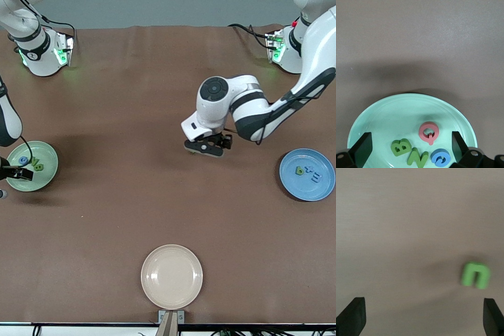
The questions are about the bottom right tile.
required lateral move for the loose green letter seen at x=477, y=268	right
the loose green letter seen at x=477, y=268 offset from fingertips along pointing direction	3 centimeters
